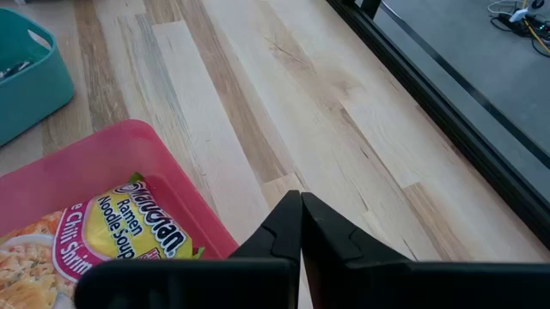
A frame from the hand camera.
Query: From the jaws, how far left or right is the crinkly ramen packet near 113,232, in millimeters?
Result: 112 mm left.
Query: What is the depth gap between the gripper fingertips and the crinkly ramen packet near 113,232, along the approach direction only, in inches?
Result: 2.0 in.
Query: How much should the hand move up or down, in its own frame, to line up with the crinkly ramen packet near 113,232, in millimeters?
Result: 50 mm down.
